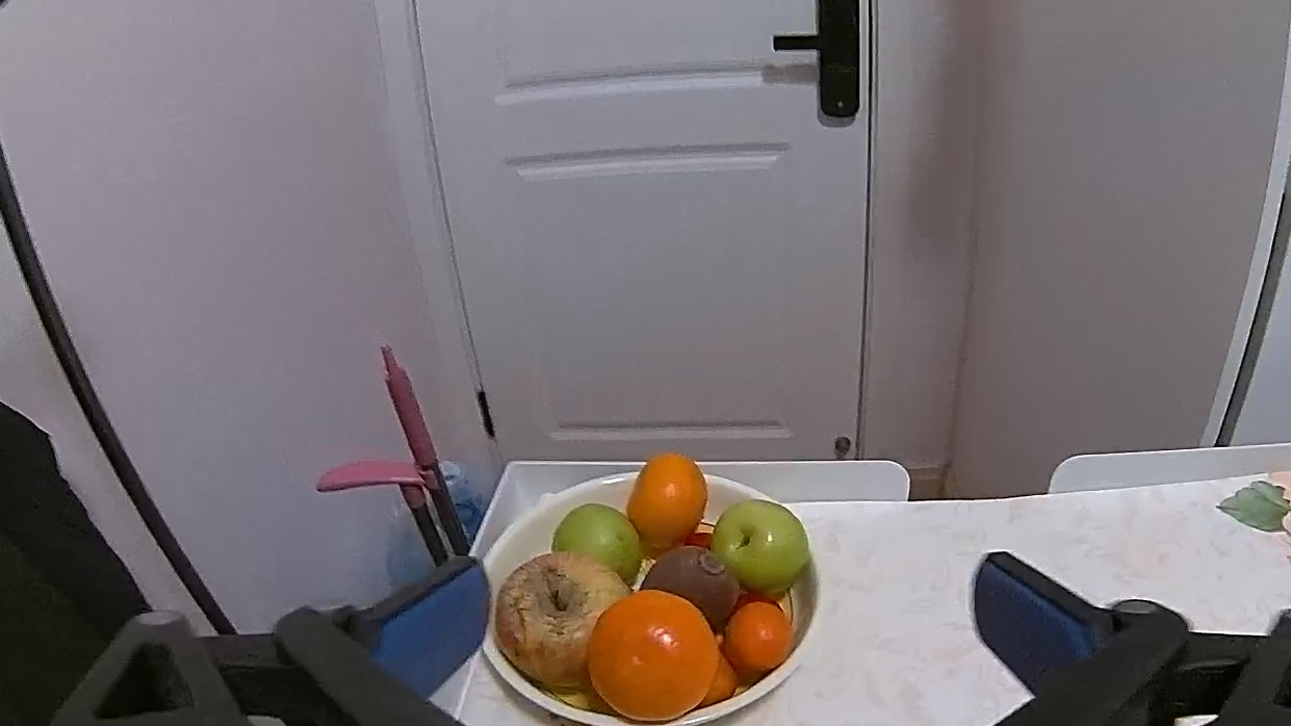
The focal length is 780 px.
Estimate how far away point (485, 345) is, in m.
1.487
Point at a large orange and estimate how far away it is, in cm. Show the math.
Position in the image: (651, 654)
Opposite edges: (591, 636), (714, 677)
Apparent size = √((714 - 591)² + (677 - 636)²) = 130 px
True size ≈ 6.1 cm
Distance = focal length × true size / apparent size = 780 × 6.1 / 130 = 36.6 cm
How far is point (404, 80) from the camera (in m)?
1.199
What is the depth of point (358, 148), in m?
1.121
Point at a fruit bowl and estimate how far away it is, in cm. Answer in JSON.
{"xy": [531, 532], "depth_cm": 47.6}
